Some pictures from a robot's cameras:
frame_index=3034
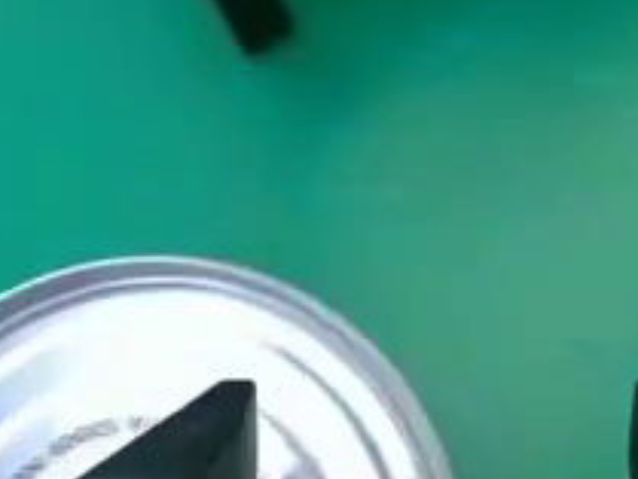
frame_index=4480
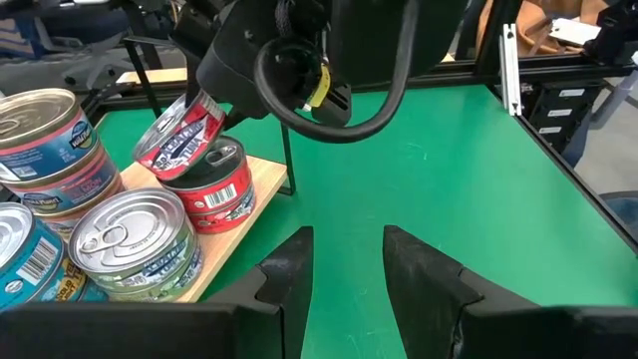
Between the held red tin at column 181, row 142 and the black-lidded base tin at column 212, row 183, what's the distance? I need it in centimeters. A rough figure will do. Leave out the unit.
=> 5
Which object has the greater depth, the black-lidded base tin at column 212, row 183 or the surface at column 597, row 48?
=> surface at column 597, row 48
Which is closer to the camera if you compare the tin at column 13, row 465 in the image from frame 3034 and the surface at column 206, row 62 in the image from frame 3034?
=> tin at column 13, row 465 in the image from frame 3034
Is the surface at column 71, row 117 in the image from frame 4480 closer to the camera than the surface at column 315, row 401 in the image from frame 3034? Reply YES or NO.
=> NO.
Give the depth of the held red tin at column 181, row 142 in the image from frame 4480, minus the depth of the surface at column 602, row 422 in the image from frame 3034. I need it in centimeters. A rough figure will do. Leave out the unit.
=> 11
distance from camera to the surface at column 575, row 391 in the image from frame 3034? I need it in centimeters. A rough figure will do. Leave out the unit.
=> 15
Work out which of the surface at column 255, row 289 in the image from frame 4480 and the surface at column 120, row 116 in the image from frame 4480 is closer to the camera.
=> surface at column 255, row 289 in the image from frame 4480
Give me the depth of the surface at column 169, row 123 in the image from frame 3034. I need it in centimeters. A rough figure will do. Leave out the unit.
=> 19
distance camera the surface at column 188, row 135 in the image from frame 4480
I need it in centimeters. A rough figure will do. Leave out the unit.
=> 26
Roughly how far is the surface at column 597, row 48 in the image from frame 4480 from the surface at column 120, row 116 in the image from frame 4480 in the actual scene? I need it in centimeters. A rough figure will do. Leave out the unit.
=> 87
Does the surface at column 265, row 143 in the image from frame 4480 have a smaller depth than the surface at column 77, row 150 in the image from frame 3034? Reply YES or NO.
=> NO.
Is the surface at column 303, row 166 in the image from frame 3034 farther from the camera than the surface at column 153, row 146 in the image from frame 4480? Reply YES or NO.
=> NO.
